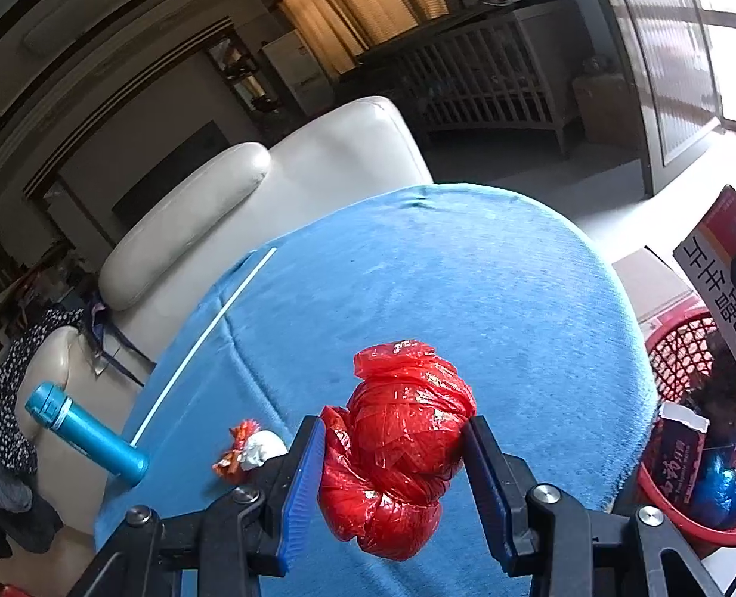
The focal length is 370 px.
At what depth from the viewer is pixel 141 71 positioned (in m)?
3.27

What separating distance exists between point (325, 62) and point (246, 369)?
4512 mm

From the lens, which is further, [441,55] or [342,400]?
[441,55]

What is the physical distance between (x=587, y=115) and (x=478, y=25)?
0.74 m

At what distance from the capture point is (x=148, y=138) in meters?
3.70

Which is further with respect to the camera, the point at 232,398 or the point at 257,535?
the point at 232,398

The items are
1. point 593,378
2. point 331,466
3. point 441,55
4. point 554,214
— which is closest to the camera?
point 331,466

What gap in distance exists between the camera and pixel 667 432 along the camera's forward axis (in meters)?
0.24

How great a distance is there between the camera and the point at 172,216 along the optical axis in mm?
728

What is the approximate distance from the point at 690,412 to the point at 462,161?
221.9cm

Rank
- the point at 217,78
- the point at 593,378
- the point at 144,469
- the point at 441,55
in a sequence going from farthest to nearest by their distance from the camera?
the point at 217,78, the point at 441,55, the point at 144,469, the point at 593,378

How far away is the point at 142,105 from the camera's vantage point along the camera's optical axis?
11.533 ft

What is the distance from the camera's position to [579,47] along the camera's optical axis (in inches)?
56.03

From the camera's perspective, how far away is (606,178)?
4.466ft

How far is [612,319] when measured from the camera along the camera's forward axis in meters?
0.26

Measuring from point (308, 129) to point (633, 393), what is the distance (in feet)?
2.93

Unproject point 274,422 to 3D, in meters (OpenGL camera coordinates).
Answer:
(-0.108, -0.139, -0.393)

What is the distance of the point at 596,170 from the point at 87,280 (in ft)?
15.07

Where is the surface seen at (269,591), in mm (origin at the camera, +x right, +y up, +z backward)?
(-91, -249, -232)

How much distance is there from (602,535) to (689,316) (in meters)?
0.34

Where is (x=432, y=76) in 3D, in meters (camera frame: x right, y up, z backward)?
(0.387, 1.440, -2.017)

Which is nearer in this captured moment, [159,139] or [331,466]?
[331,466]

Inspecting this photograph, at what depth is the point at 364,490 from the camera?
10.3 centimetres
